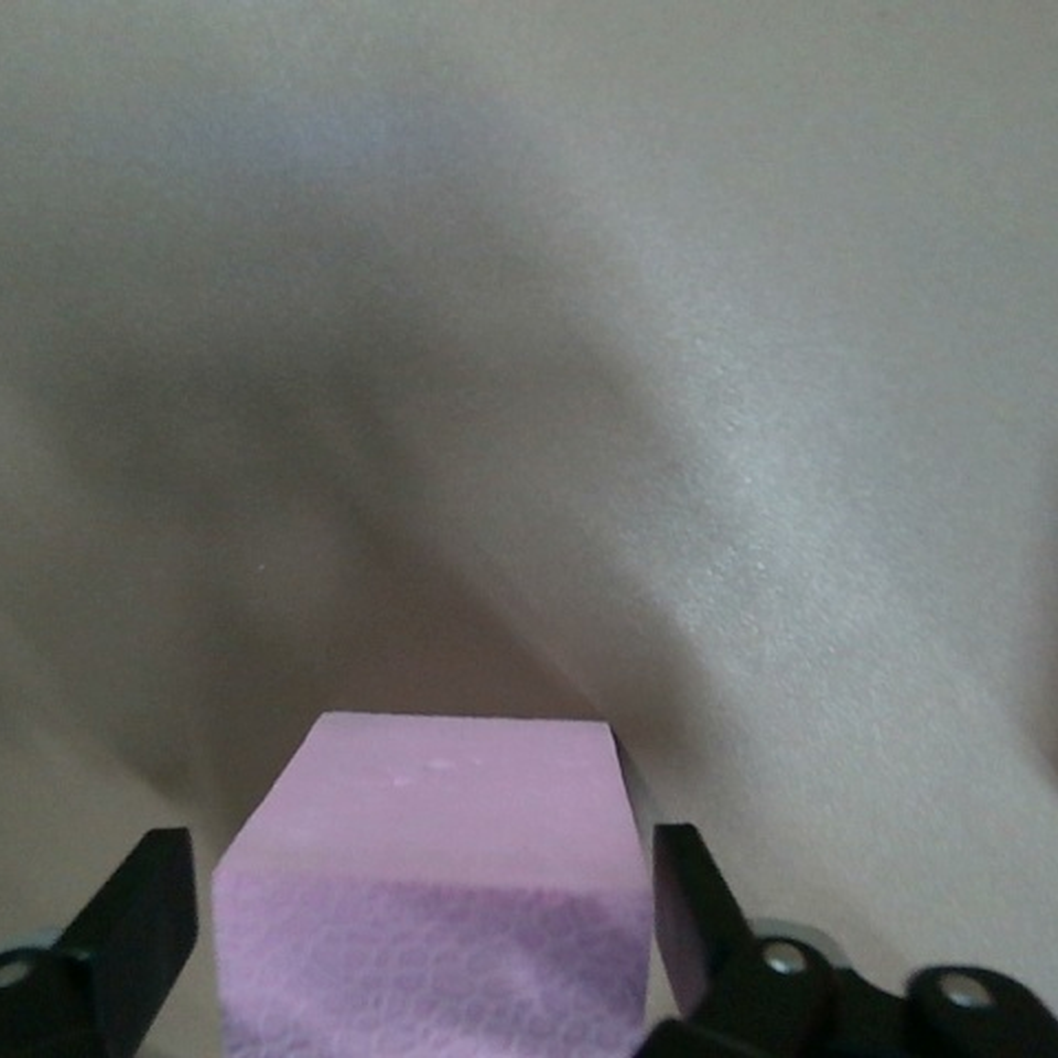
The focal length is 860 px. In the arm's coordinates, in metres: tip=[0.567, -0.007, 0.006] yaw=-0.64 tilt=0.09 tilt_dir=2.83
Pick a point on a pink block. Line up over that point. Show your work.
Pink block: at (435, 882)
Spot straight below the gripper: (425, 843)
Offset right in the image ≈ 0.009 m
Offset up in the image ≈ 0.023 m, after correcting for the viewing angle (in raw pixels, the point is below the landing spot)
Image right, in the arm's axes = (cos(yaw), sin(yaw)) = (cos(-0.64), sin(-0.64)) = (0.802, -0.597)
Image up, in the arm's axes = (-sin(yaw), cos(yaw)) = (0.597, 0.802)
Move = offset right × image right + offset up × image up = 0.009 × (0.802, -0.597) + 0.023 × (0.597, 0.802) = (0.021, 0.013) m
Goal = tip + move = (0.567, -0.007) + (0.021, 0.013) = (0.588, 0.006) m
Length of the move = √(0.021² + 0.013²) = 0.025 m
Lined up already (within 0.02 m)? 0.025 ≥ 0.02, so no
